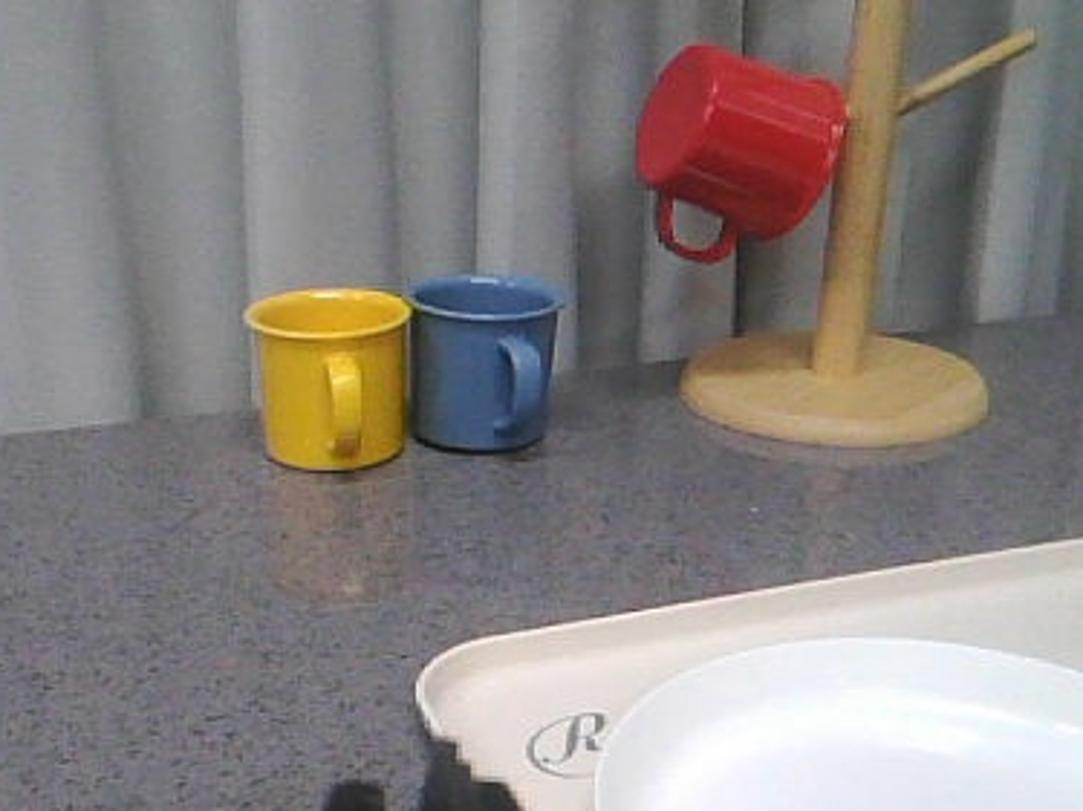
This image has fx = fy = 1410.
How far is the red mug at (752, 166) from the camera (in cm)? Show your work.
True span ~ 8.9 cm
Edges: (639, 132), (824, 189)
Span in the image = sqrt((824 - 639)**2 + (189 - 132)**2) = 194 px
Distance from the camera = focal length * true span / span in the image = 1410 * 8.9 / 194 = 64.7 cm
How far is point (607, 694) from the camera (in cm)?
45.7
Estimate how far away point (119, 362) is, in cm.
69.6
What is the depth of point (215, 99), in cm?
67.1
